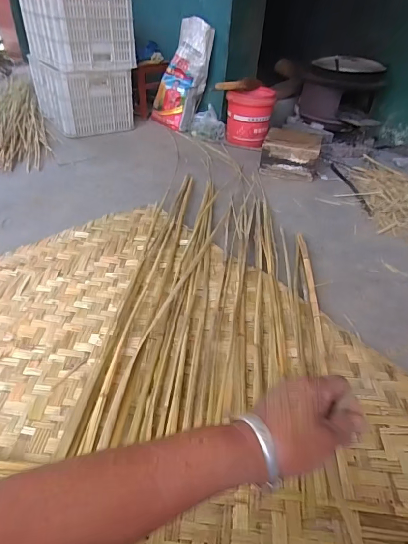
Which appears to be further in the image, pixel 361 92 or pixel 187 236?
pixel 361 92

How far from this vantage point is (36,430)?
651mm

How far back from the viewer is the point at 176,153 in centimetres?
170.1

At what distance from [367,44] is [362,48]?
0.105ft

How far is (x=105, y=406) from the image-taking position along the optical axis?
2.212 feet

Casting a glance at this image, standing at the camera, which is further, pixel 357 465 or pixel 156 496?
pixel 357 465

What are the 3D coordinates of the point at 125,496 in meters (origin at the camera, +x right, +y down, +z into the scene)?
(-0.048, 0.137, 0.216)

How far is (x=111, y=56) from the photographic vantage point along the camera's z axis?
1690mm

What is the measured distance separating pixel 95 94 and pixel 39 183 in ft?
2.052

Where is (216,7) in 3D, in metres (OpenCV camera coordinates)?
(0.059, -1.256, 1.682)

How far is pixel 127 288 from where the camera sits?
94.7 centimetres

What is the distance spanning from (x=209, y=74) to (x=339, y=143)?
0.772 m

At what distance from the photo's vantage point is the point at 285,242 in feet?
3.718

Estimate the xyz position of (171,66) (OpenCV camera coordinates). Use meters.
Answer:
(-0.165, -1.053, 1.816)

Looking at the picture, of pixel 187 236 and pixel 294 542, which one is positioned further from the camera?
pixel 187 236

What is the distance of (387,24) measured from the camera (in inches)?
67.60

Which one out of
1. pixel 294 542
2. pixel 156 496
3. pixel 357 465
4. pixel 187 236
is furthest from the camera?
pixel 187 236

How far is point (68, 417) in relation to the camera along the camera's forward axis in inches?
26.29

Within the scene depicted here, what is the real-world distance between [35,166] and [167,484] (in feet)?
5.220

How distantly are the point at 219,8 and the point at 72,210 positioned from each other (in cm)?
122.8

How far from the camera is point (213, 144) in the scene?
6.156 feet

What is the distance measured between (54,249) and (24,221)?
0.244m

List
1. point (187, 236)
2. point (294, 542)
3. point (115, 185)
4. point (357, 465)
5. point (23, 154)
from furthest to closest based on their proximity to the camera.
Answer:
point (23, 154), point (115, 185), point (187, 236), point (357, 465), point (294, 542)
